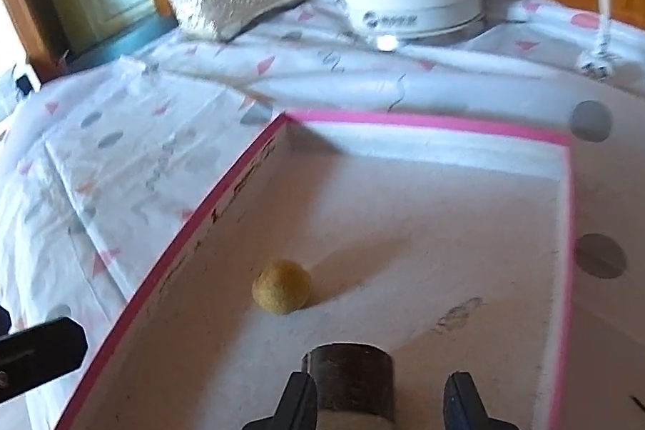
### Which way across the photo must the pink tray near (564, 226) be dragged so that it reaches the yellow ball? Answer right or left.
Left.

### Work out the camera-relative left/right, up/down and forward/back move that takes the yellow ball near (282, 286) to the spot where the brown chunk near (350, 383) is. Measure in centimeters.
Right 3.3 cm, then down 3.0 cm, then back 4.8 cm.

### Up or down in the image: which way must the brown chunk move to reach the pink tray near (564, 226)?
Up.

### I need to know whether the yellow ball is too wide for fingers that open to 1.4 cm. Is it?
Yep.

